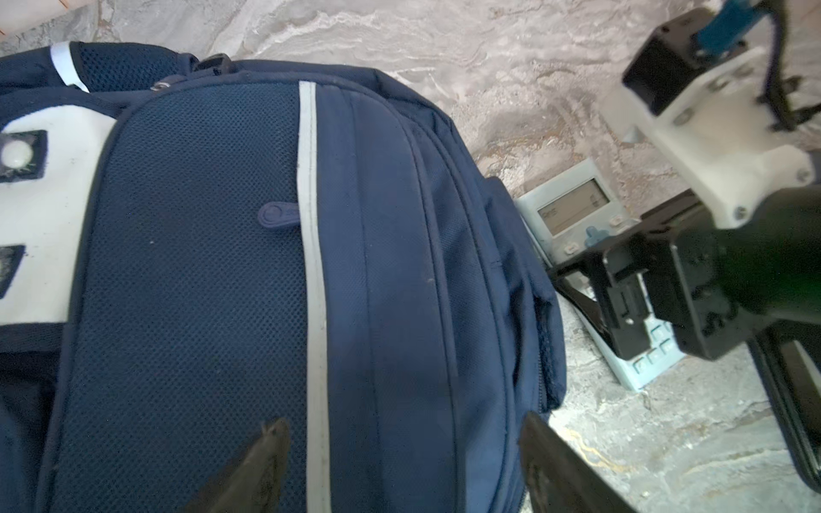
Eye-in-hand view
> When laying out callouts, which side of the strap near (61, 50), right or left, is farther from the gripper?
left
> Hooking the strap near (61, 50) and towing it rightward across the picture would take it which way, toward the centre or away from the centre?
toward the centre
